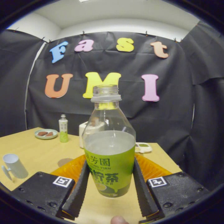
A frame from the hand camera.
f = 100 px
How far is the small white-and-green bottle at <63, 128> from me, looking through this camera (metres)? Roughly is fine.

0.58 metres

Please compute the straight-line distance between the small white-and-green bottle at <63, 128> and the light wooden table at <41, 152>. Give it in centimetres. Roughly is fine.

24 centimetres

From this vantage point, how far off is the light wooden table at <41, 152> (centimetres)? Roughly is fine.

38 centimetres

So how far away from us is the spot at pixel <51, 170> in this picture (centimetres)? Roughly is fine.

27 centimetres

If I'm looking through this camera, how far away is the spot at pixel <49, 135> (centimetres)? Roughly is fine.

62 centimetres

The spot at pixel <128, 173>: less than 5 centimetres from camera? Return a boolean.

false

